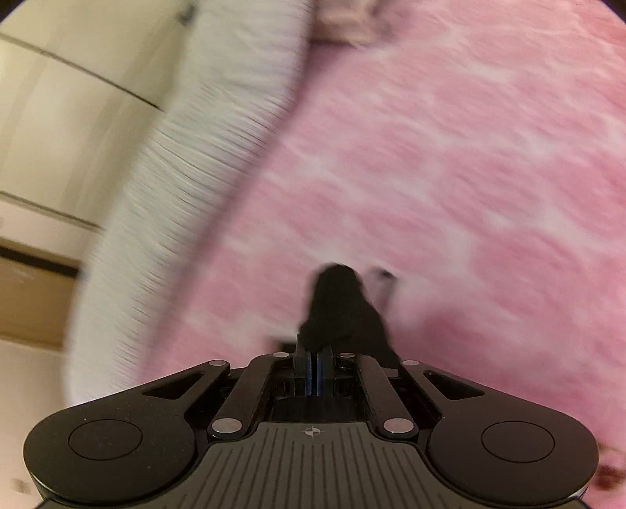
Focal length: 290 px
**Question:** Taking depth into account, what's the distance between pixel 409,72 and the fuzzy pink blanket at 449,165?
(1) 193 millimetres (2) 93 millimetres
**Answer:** (1) 193 millimetres

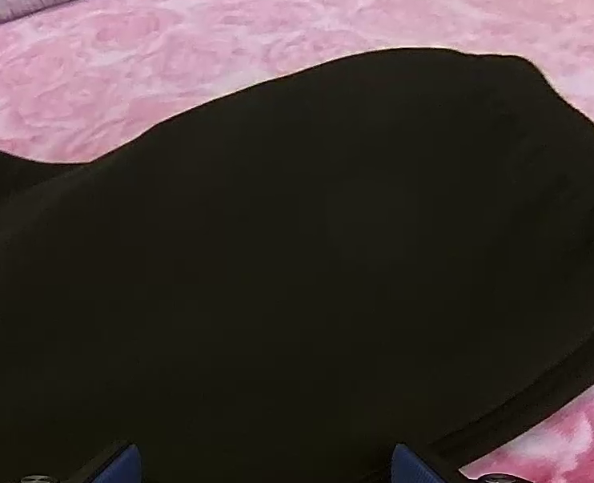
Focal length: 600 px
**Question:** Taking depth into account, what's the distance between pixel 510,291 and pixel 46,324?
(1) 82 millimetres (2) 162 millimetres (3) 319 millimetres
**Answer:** (2) 162 millimetres

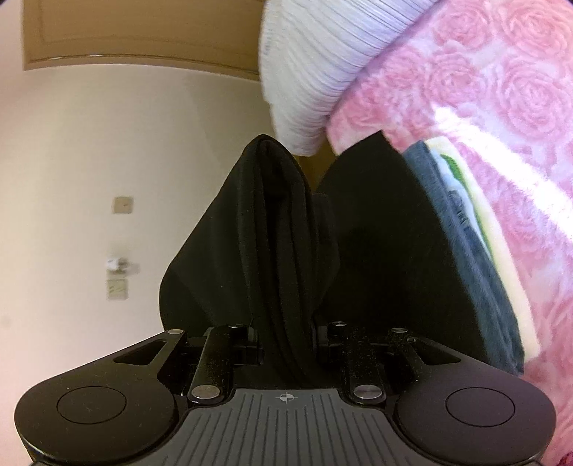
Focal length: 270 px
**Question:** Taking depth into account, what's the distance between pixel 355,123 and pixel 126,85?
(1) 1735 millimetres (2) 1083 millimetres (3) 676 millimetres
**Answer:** (1) 1735 millimetres

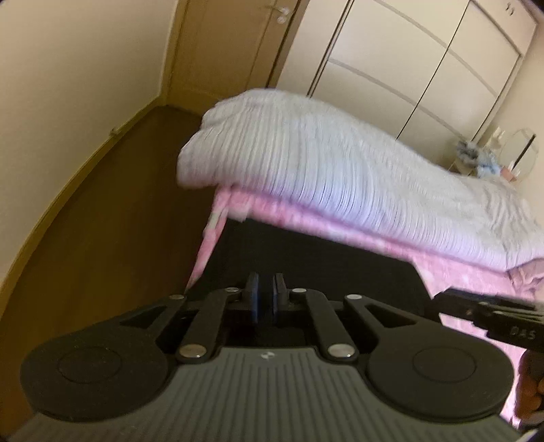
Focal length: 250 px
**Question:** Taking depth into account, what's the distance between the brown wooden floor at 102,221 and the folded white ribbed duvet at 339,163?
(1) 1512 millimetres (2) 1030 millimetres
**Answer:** (2) 1030 millimetres

